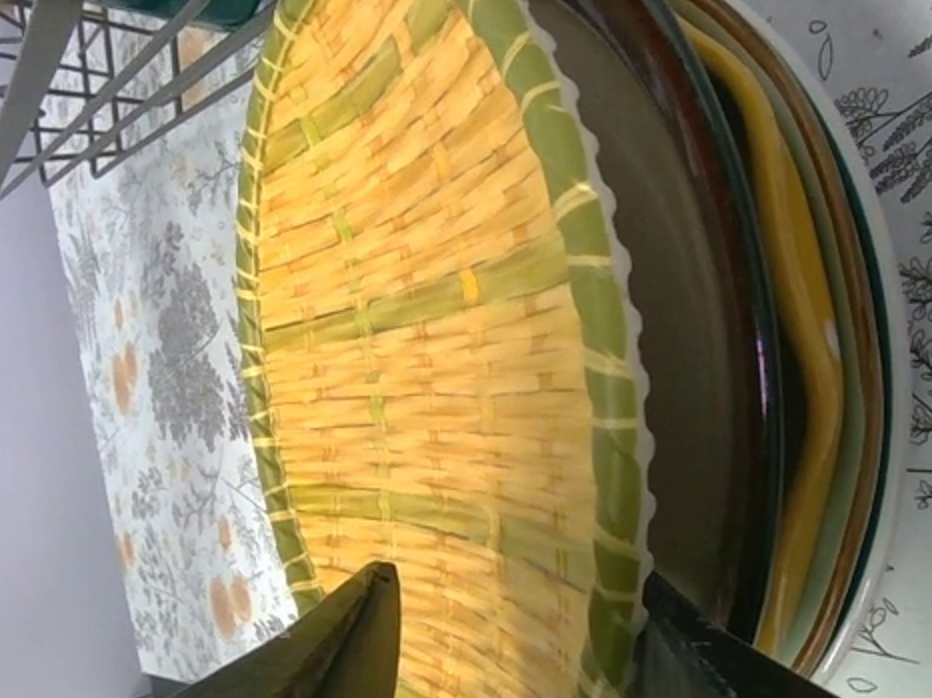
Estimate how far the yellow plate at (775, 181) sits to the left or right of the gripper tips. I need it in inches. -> right 1.6 in
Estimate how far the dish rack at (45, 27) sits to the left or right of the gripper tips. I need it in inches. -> left 4.4 in
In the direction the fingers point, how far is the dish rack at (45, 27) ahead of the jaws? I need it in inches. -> 5.4 in
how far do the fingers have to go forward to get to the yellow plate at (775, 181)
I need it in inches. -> 1.3 in
